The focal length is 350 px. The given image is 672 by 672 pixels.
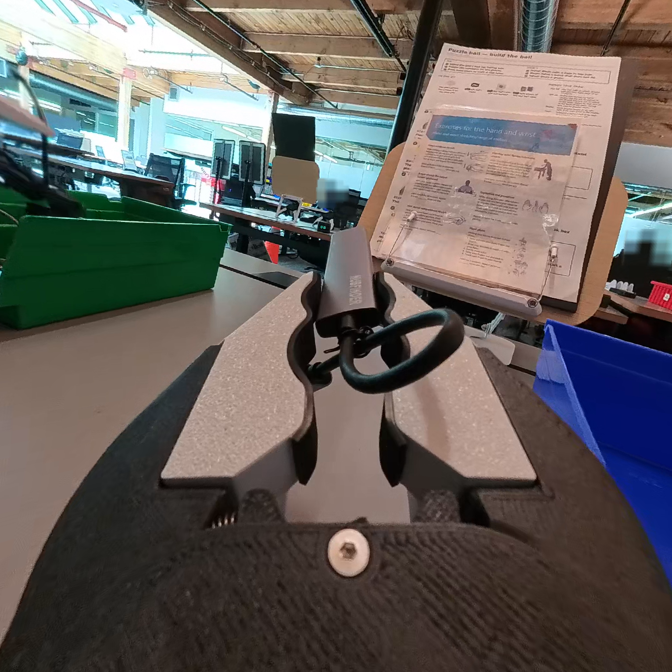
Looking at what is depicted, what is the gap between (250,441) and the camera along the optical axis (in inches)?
2.82

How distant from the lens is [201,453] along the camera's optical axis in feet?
0.230

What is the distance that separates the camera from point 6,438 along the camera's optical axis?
8.37 inches

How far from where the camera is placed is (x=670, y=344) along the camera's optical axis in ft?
4.714

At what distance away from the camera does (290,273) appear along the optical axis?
79.6 centimetres

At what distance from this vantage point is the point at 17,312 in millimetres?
311

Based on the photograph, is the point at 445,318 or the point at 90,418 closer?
the point at 445,318

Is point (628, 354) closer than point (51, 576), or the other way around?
point (51, 576)

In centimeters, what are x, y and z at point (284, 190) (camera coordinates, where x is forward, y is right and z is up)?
(211.8, -31.4, 91.5)

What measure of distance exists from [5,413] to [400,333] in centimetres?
26.0

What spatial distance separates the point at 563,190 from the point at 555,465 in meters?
0.532

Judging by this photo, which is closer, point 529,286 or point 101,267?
point 101,267

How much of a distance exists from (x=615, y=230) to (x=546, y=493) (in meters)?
0.524

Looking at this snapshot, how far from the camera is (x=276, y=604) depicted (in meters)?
0.048

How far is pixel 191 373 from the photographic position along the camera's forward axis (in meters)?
0.087

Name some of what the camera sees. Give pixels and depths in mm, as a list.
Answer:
- paper stand [497, 181]: 487 mm
- dark grey hub [348, 281]: 132 mm
- green bin [78, 250]: 330 mm

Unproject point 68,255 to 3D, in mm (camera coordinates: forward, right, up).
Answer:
(323, -241, 76)

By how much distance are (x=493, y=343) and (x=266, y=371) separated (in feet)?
1.886
